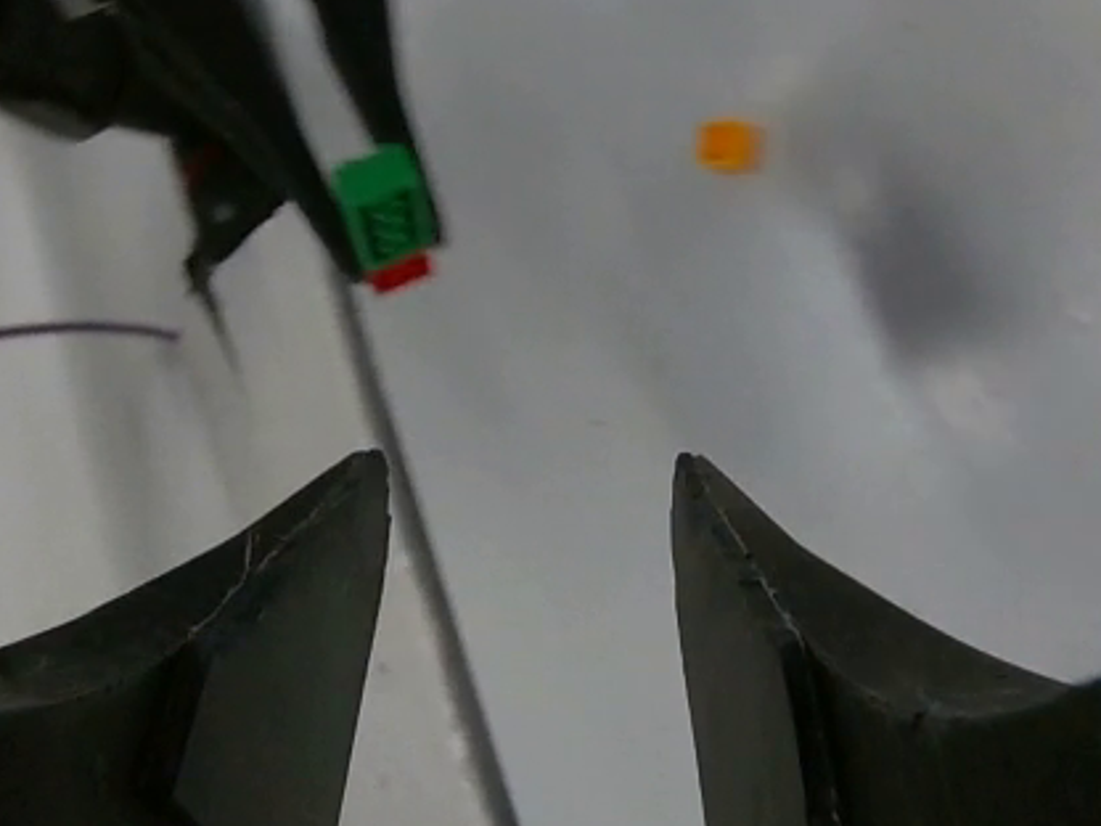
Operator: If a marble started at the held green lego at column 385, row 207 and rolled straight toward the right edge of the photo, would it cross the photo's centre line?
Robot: Yes
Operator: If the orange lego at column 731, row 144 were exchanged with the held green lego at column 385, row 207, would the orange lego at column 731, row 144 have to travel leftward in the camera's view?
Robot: Yes
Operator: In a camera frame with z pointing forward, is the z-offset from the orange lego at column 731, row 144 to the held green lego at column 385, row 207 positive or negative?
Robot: Negative
